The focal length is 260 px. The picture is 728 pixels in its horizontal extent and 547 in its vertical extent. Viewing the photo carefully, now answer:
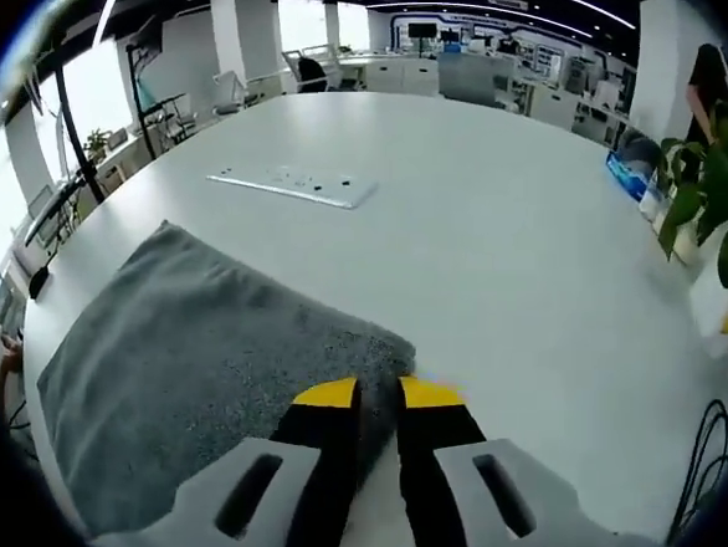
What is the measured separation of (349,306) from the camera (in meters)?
0.188

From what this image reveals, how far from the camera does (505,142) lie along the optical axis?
1.273 ft

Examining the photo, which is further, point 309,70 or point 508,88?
point 309,70

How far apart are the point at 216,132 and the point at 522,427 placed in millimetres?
863

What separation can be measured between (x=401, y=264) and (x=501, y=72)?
7.381 feet

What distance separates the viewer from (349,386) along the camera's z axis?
0.328 ft

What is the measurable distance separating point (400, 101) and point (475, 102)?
1.481 meters

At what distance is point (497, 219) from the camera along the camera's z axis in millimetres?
241

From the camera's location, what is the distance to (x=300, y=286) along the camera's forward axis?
0.203m

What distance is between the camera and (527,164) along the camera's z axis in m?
0.327

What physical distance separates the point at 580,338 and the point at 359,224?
0.221 meters

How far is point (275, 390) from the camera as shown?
14.1 centimetres

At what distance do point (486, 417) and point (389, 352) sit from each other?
74 millimetres

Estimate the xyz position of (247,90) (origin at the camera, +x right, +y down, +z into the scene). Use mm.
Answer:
(-1659, -2538, 2767)

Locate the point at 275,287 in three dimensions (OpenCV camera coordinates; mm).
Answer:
(-68, 11, 195)

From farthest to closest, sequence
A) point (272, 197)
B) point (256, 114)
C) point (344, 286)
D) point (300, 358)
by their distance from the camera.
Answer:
point (256, 114) → point (272, 197) → point (344, 286) → point (300, 358)

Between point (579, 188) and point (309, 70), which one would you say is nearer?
point (579, 188)

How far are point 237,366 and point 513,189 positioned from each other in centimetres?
34.0

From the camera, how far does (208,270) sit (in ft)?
0.711

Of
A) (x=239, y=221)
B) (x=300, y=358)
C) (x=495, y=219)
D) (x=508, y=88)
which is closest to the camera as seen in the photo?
(x=300, y=358)

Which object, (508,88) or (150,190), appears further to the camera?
(508,88)

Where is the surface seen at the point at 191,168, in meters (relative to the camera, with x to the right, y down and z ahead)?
(-0.351, -0.208, 0.420)

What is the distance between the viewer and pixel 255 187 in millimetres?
321
